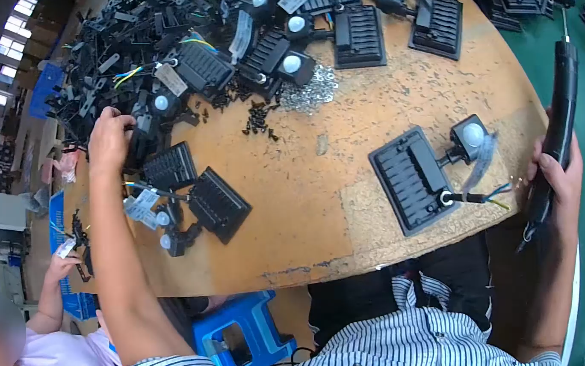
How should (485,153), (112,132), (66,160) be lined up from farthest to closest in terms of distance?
(66,160) > (112,132) > (485,153)

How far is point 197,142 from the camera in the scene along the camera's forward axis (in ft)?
1.430

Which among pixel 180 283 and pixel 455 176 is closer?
pixel 455 176

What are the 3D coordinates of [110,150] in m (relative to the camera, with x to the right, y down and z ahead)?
(-0.252, -0.041, 0.300)

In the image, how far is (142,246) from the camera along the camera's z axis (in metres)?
0.460

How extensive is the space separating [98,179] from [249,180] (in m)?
0.218

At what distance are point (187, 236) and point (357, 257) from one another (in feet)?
0.824

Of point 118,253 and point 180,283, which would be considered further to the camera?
point 180,283

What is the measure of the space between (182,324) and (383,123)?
0.766m

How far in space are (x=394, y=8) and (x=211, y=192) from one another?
0.379 m

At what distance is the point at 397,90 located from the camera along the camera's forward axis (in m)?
0.306

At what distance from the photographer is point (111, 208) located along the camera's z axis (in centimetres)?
27.4

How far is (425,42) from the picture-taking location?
0.910ft

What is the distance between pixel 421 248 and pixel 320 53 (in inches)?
11.77

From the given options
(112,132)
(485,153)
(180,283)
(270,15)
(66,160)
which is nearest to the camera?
(485,153)

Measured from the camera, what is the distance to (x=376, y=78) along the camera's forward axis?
0.320m

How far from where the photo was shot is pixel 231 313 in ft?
2.851

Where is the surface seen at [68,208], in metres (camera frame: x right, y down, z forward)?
(-0.774, 0.107, 0.672)

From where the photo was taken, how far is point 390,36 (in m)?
0.313

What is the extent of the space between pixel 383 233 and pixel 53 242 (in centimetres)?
152.4

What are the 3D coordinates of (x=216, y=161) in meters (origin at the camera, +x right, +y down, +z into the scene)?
(-0.121, -0.034, 0.410)

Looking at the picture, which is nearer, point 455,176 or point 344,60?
point 455,176

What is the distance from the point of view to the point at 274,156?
0.367 metres
